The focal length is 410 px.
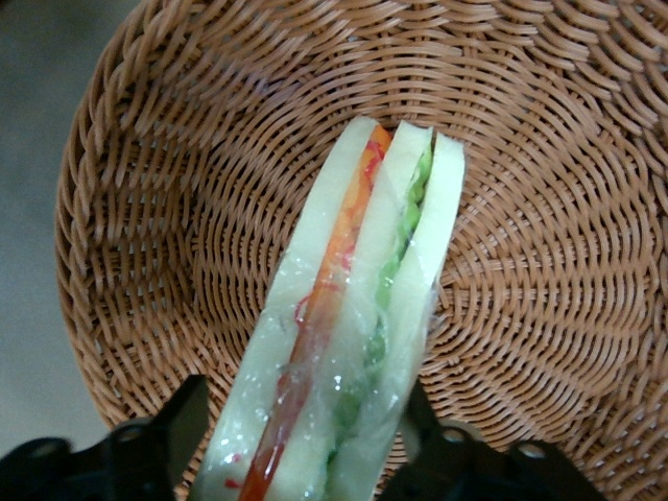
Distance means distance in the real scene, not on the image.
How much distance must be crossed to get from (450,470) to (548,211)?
122mm

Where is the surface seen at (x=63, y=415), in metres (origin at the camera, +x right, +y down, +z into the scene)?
(-0.170, 0.100, 0.250)

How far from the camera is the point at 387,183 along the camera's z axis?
0.142 m

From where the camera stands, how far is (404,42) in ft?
0.534

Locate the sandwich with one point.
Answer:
[351, 343]

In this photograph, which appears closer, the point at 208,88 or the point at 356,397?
the point at 356,397

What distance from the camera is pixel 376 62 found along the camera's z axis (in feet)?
0.546

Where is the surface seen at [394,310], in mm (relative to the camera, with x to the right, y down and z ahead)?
(18, 17, 127)

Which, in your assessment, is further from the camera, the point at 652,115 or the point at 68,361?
the point at 68,361

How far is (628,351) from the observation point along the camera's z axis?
18.1 centimetres

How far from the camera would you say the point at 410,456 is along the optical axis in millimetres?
113

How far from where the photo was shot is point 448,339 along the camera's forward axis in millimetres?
194

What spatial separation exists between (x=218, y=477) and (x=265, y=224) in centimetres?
10.9

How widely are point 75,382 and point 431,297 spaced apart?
0.228 m

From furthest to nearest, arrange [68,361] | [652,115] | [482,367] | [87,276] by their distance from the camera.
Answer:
[68,361] → [482,367] → [87,276] → [652,115]

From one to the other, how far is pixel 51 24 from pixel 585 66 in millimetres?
239

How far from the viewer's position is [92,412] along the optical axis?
0.807ft

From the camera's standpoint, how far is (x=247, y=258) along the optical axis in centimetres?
19.7
